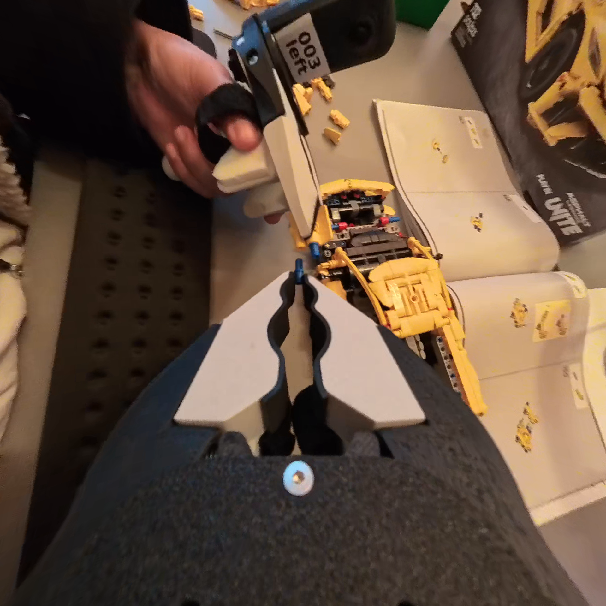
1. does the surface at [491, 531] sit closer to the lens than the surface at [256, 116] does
Yes
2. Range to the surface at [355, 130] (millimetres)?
325 mm
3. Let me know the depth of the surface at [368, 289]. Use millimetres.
202 mm
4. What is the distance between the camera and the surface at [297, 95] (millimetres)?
306 mm
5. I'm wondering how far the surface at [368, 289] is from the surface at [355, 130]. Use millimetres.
243 mm
